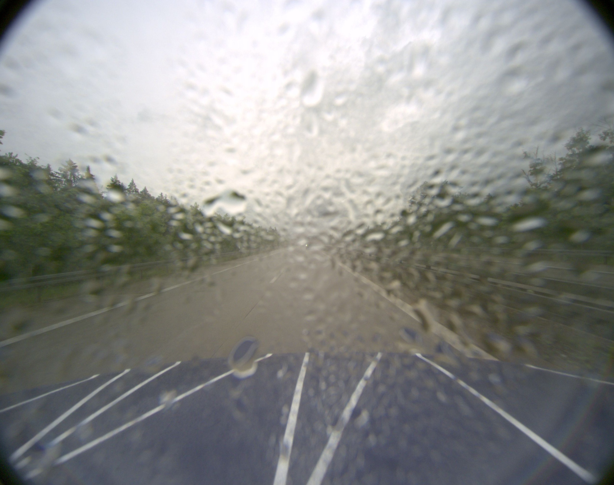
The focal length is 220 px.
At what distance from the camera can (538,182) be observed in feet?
122

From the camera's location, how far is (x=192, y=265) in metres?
16.7

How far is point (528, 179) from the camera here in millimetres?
38451

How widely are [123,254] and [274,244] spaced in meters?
60.7

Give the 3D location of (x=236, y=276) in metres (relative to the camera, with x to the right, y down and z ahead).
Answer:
(-3.68, 1.62, 11.11)

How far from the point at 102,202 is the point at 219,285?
9.70m

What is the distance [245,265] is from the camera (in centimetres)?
1669

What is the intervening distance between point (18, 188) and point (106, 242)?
3.82 meters

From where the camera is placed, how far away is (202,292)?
7448 mm

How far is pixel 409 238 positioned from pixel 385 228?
14.5m

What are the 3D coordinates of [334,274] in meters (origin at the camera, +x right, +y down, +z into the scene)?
(1.31, 1.47, 10.67)

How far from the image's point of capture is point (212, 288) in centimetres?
824

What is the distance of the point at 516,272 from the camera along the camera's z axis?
10615 millimetres

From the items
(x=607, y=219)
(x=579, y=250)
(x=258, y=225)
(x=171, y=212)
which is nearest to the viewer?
(x=607, y=219)

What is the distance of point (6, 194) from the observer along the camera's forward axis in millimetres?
8881

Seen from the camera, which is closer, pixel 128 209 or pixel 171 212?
pixel 128 209

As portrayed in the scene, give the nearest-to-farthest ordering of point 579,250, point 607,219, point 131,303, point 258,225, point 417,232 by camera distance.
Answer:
1. point 131,303
2. point 607,219
3. point 579,250
4. point 417,232
5. point 258,225

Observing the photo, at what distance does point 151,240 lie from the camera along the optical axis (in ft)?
45.2

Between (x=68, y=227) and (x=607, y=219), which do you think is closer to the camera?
(x=68, y=227)

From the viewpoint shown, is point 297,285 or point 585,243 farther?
point 585,243

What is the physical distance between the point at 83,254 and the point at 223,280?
24.6 feet

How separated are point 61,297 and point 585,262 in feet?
83.7

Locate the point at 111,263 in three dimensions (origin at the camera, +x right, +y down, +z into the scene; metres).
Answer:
(-11.01, 1.04, 12.10)
